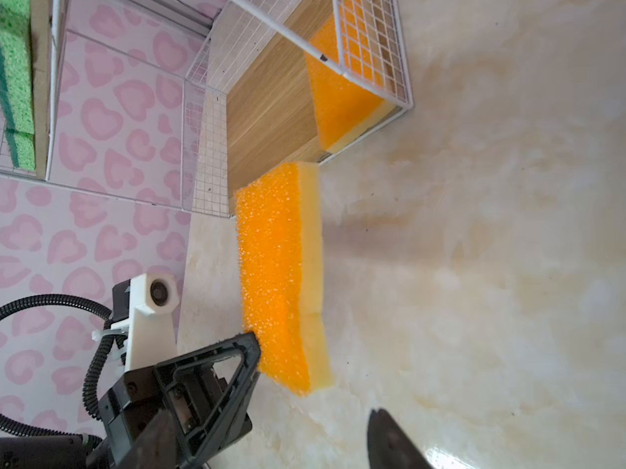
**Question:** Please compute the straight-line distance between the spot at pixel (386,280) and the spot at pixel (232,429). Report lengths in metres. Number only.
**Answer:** 0.160

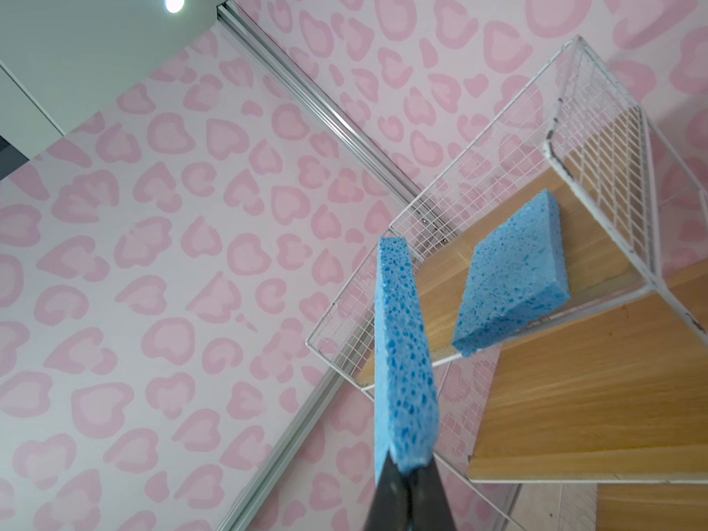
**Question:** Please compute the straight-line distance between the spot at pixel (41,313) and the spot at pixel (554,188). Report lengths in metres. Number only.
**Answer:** 0.684

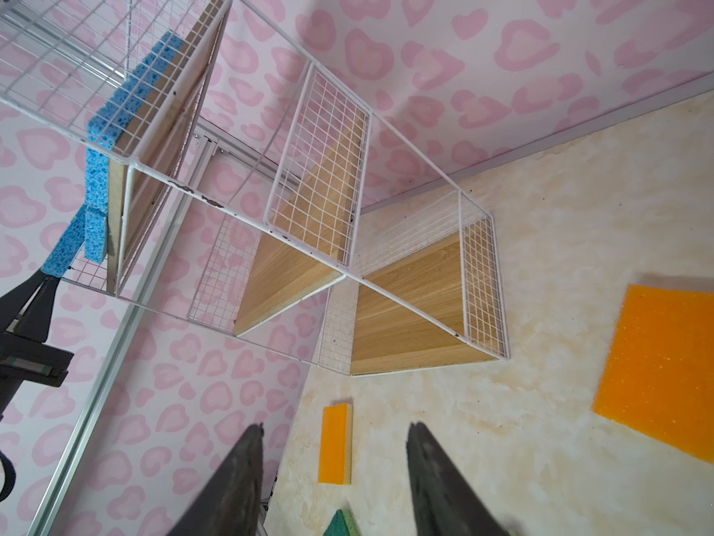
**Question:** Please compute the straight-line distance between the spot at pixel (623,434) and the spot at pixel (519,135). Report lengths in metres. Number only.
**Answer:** 0.378

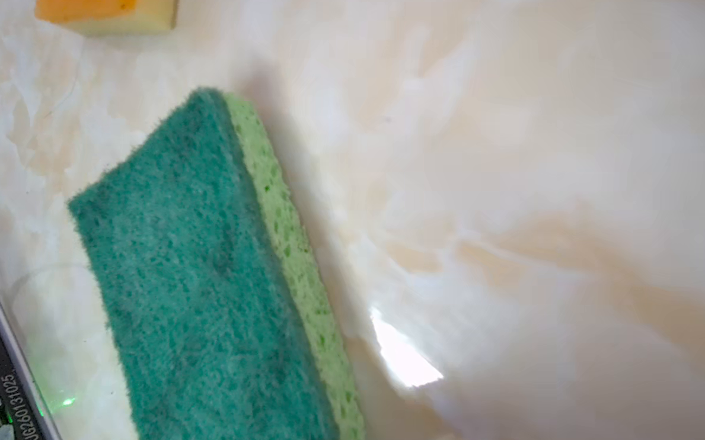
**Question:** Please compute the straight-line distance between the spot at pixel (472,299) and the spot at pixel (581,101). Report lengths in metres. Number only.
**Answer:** 0.044

